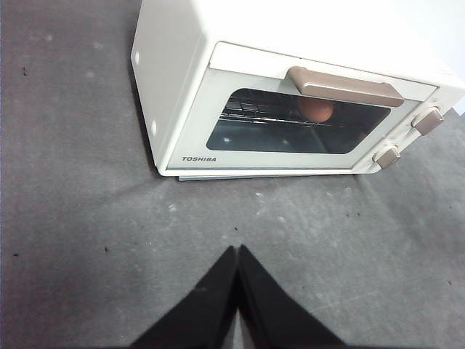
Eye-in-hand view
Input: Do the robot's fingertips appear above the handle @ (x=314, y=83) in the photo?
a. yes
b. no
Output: b
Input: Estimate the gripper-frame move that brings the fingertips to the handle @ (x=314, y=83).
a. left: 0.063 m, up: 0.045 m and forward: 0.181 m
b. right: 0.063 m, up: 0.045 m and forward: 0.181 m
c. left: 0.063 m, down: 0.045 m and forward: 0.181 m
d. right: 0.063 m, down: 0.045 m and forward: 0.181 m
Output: b
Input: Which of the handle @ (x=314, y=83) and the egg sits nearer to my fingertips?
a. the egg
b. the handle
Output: b
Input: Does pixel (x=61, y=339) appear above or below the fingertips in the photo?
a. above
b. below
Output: b
